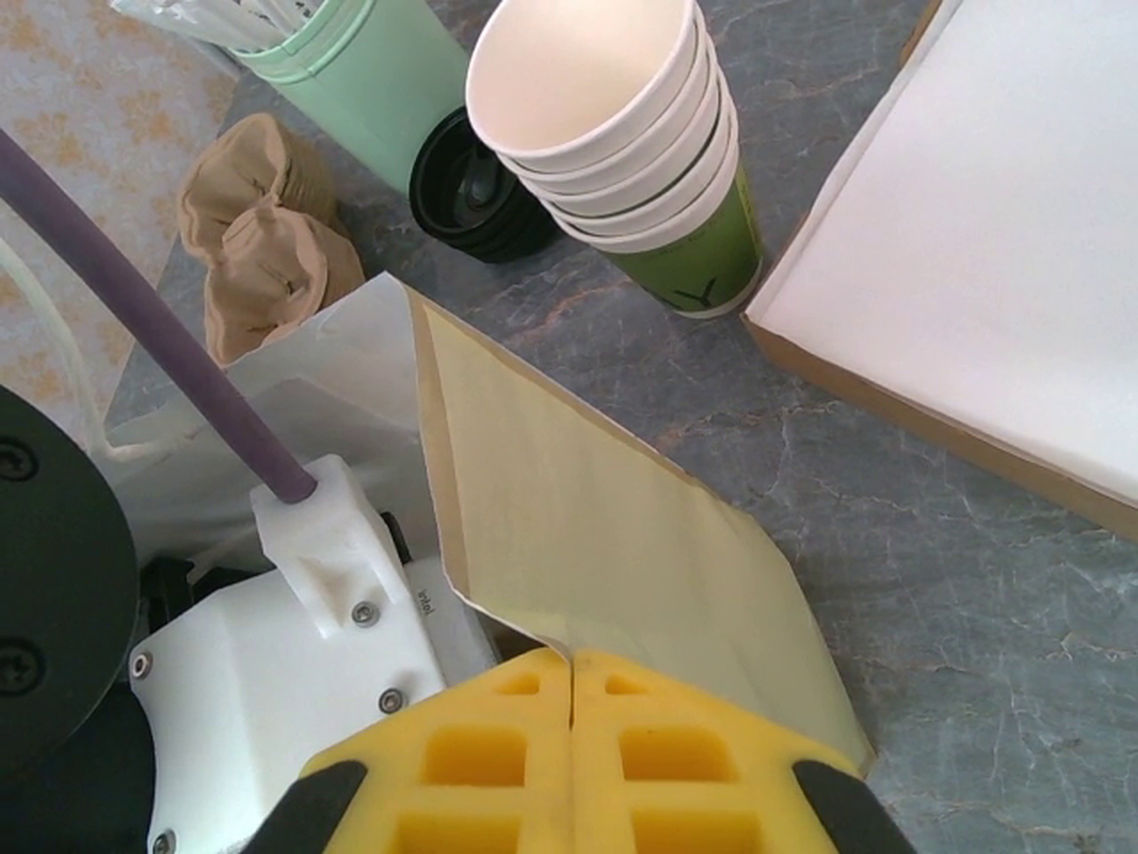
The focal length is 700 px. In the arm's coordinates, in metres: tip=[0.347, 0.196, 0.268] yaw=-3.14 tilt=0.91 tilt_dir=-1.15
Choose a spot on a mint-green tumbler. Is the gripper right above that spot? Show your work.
Mint-green tumbler: pixel (374, 70)
Spot straight below the gripper: (841, 676)
Error right in the image: about -0.199 m
Error up in the image: about 0.329 m
Image right, in the arm's axes = (cos(yaw), sin(yaw)) = (cos(-3.14), sin(-3.14)) = (-1.000, -0.002)
Image up, in the arm's axes = (-sin(yaw), cos(yaw)) = (0.002, -1.000)
Move = error right * image right + error up * image up = -0.199 * (-1.000, -0.002) + 0.329 * (0.002, -1.000) = (0.200, -0.329) m
Target = tip + move = (0.347, 0.196) + (0.200, -0.329) = (0.547, -0.133) m
Distance to move = sqrt(0.200^2 + (-0.329)^2) = 0.385 m
Lined up (within 0.02 m)? 0.385 >= 0.02, so no
